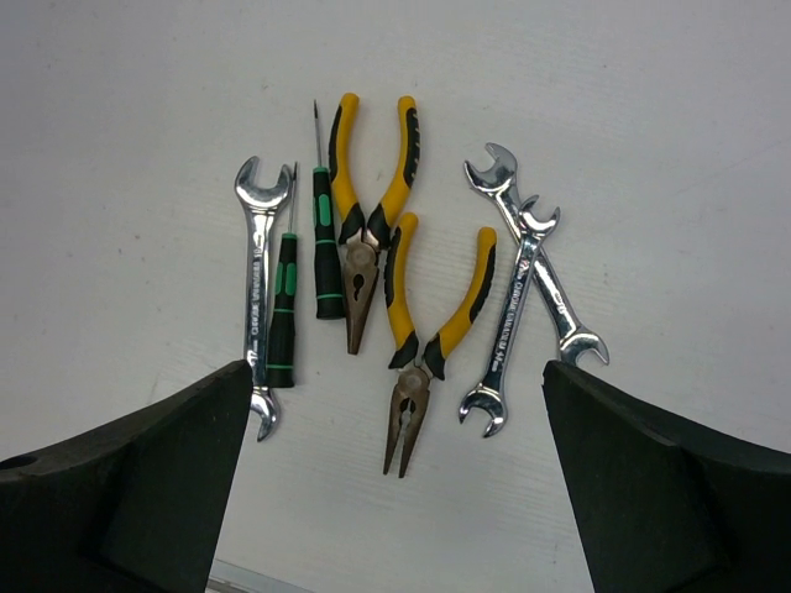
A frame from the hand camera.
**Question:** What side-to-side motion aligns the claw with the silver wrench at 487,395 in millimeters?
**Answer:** 55 right

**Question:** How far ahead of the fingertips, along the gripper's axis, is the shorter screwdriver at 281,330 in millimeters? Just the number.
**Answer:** 107

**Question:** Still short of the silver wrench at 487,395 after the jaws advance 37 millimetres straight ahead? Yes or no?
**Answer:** Yes

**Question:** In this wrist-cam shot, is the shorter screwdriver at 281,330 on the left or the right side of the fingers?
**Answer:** left

